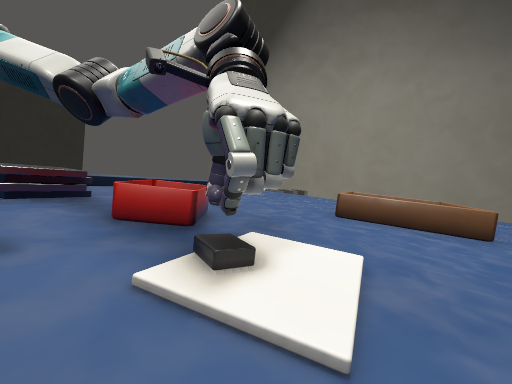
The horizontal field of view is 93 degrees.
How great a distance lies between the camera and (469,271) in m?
0.265

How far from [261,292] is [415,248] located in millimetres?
302

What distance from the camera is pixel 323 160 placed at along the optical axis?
13.400 feet

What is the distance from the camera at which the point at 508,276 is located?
263mm

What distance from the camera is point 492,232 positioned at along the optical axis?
471mm

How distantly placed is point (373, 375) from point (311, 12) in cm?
518.8

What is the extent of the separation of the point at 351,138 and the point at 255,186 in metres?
4.104

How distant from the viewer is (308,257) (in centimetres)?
22.5

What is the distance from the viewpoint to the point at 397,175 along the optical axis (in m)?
3.627

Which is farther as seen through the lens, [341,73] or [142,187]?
[341,73]

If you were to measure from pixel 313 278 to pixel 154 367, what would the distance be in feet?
0.381

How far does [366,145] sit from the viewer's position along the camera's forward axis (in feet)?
12.475

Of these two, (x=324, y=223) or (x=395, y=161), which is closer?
(x=324, y=223)

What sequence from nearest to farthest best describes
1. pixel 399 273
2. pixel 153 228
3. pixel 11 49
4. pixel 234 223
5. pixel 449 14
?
pixel 399 273 → pixel 153 228 → pixel 234 223 → pixel 11 49 → pixel 449 14

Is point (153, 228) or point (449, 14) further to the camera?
point (449, 14)

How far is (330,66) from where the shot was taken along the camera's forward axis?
4022mm

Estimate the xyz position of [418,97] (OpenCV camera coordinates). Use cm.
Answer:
(233.2, -135.6, 350.6)

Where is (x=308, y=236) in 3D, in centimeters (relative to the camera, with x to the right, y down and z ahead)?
(7.5, 6.4, 35.0)

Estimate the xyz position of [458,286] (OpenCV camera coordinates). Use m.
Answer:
(0.179, 0.084, 0.216)

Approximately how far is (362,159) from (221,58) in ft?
13.072

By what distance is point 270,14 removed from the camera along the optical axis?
4465 millimetres

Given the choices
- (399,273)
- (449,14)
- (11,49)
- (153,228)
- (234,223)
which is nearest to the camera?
(399,273)

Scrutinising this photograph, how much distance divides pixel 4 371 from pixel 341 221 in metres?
0.527
